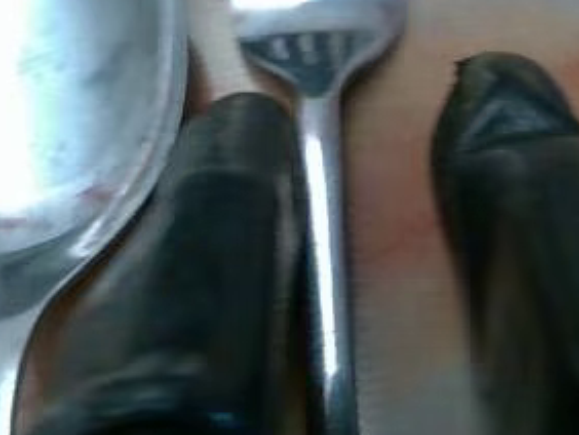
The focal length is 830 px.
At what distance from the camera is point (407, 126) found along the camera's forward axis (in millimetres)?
105

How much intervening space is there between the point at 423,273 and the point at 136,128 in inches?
1.55

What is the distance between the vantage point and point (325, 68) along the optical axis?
10.5 cm

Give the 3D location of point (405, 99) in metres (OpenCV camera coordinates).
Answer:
(0.015, -0.015, 0.107)

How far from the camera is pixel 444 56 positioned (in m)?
0.109

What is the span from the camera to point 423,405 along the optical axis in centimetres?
8.8

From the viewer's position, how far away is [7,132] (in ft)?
0.347

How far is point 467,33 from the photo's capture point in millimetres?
111

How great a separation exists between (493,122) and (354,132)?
0.019 metres

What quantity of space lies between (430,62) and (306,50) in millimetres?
17

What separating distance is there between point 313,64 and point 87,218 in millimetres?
34

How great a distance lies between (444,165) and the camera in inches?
3.74

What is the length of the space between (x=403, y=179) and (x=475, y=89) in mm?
14

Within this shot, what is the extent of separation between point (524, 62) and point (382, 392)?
47mm

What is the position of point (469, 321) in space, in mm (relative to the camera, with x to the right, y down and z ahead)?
(20, 11, 90)

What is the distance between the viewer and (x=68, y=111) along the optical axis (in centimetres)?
10.5

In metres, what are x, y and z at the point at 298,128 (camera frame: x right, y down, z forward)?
(0.001, -0.011, 0.103)

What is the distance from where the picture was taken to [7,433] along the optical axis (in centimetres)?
9.5
